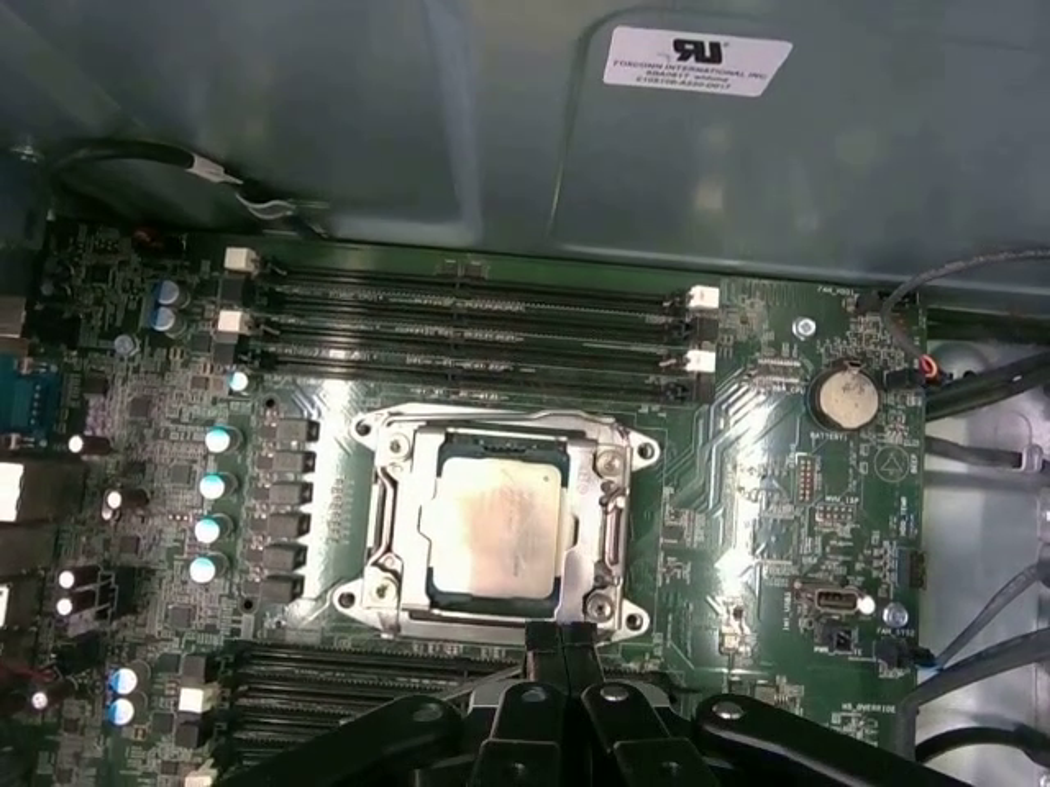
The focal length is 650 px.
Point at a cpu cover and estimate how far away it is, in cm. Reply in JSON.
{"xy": [614, 512], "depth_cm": 21.0}
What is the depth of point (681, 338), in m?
0.211
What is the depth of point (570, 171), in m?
0.161
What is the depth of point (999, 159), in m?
0.138
